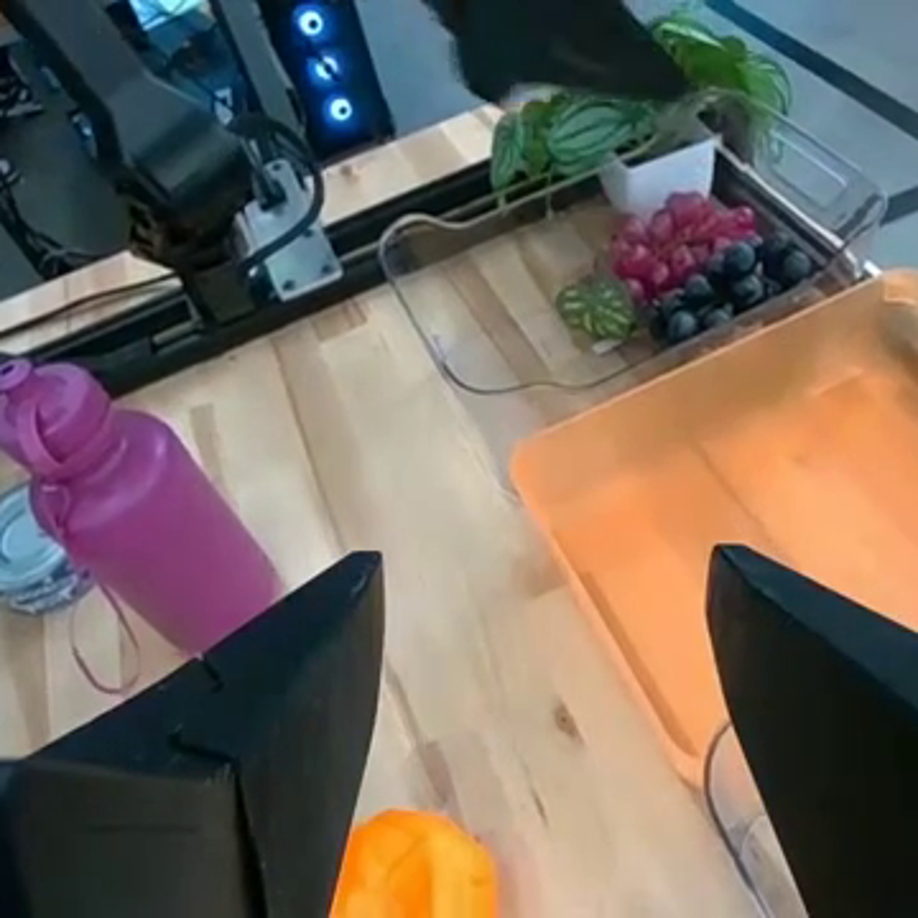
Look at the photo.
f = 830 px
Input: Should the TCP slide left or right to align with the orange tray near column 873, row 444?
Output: From what I can see, right.
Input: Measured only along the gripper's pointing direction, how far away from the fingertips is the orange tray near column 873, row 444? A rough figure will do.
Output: Approx. 34 cm.
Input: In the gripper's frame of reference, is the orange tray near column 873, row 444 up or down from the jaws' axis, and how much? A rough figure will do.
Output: Move the gripper 10 cm down.
